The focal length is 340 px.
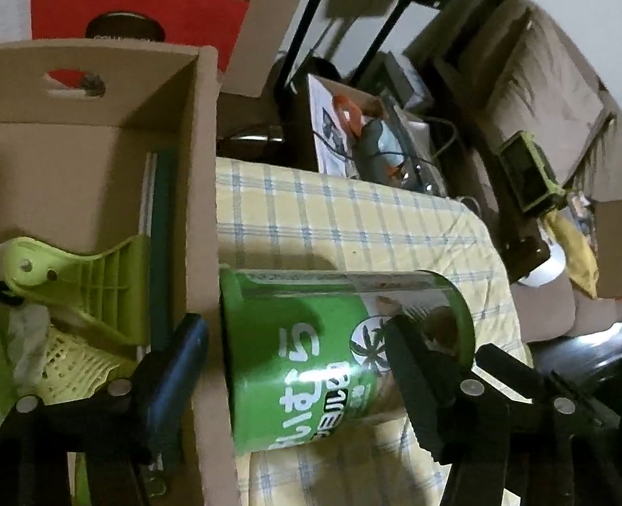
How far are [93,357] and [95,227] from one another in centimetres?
10.6

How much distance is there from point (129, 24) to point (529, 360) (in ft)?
3.794

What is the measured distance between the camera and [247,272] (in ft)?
0.514

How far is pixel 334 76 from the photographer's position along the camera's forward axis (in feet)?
2.631

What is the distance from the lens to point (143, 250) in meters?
0.205

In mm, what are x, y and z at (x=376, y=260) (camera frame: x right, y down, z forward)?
(60, 7, 308)

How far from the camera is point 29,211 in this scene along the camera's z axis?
0.612 feet

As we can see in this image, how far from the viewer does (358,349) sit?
0.481 ft

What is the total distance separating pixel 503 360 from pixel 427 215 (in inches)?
8.27

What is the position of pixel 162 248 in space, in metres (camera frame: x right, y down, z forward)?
(-0.100, -0.002, 0.214)

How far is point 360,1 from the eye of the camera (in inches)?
29.85

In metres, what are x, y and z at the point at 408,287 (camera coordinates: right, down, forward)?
(0.055, 0.019, 0.185)

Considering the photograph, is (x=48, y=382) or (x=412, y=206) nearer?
(x=48, y=382)

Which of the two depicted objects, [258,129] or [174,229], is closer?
[174,229]

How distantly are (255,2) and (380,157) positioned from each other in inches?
14.40

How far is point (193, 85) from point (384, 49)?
943 mm

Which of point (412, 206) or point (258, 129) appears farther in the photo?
point (258, 129)

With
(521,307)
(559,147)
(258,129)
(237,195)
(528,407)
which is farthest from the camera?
(559,147)

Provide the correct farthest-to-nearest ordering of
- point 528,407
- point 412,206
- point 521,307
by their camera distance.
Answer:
point 521,307 → point 412,206 → point 528,407

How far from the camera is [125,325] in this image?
18.2cm

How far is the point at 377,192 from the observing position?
0.349 metres

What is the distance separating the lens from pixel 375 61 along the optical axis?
3.064ft

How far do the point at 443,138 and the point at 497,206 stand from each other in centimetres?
26.8
